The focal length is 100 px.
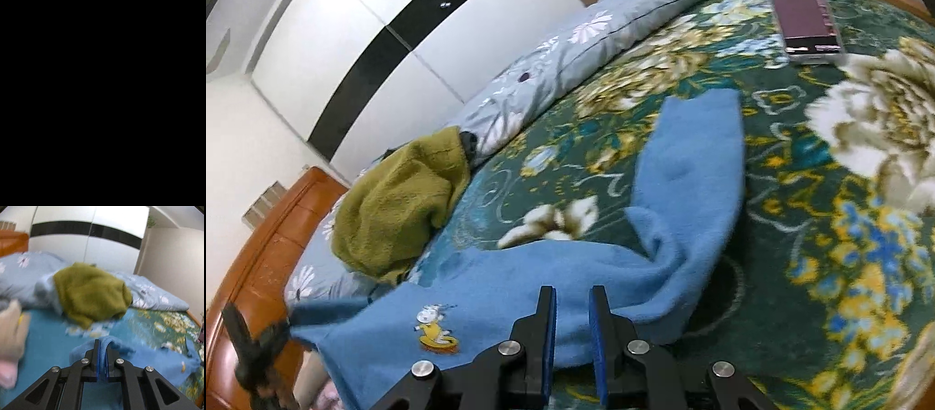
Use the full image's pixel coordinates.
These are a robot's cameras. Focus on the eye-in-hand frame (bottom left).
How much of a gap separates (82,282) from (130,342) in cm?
29.3

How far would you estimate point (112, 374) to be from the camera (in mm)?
62

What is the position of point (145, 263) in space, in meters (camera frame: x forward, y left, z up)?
(2.864, -1.494, 1.581)

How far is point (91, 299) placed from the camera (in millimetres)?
366

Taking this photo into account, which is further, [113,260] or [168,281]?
[168,281]

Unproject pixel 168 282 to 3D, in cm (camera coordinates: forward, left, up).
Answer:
(204.2, -175.0, 71.7)

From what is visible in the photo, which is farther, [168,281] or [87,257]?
[168,281]

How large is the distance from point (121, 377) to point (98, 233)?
1812 millimetres

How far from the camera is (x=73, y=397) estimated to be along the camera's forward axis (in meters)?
0.04

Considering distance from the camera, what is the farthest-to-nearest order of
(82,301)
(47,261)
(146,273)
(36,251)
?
(146,273)
(36,251)
(47,261)
(82,301)

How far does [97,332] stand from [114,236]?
5.680 feet

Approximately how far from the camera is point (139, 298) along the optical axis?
60.7cm

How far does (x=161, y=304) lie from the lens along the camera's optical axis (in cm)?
63.2

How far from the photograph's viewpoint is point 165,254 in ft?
6.55

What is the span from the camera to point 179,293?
1727 millimetres

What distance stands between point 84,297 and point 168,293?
1153mm

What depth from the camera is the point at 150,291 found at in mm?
772
